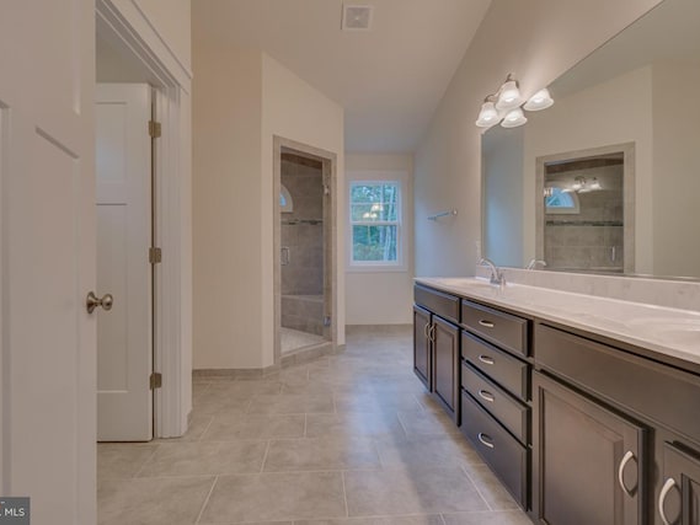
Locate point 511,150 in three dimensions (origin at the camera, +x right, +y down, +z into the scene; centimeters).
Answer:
(109, -76, 244)

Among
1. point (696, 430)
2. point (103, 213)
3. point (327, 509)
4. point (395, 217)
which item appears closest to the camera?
point (696, 430)

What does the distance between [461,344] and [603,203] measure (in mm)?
956

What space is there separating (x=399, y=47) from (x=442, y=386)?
283 cm

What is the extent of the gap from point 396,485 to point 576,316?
3.53ft

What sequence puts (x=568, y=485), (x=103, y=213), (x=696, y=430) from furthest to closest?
(x=103, y=213) > (x=568, y=485) > (x=696, y=430)

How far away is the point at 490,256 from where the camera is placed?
275cm

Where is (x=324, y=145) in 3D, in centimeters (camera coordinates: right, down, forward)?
(-27, -121, 368)

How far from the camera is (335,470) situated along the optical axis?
171 centimetres

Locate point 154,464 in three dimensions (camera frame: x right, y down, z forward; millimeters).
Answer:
(-977, 1006, 1740)

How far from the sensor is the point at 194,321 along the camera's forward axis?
117 inches

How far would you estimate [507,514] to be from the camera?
4.73ft

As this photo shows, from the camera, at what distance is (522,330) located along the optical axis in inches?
53.8

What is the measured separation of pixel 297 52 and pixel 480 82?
1.58 meters

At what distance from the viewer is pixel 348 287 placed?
5.01m

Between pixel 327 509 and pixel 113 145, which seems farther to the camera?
pixel 113 145

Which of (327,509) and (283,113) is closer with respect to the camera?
(327,509)

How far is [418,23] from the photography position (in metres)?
2.92

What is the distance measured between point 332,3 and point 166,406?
2.99m

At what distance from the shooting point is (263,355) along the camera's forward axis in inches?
120

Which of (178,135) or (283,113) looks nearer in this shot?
(178,135)

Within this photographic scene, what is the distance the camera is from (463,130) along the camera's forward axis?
325cm

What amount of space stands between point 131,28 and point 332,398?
2.42 m
